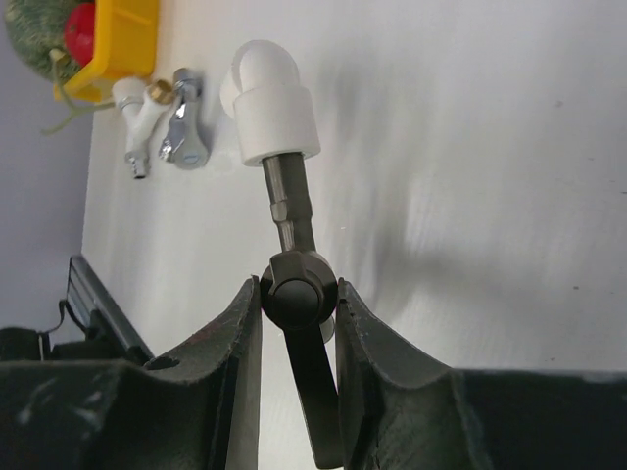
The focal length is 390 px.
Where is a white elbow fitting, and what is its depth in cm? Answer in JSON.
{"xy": [268, 103], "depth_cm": 16.5}
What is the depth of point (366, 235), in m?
0.202
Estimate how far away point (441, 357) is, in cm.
17.0
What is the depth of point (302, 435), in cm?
23.6
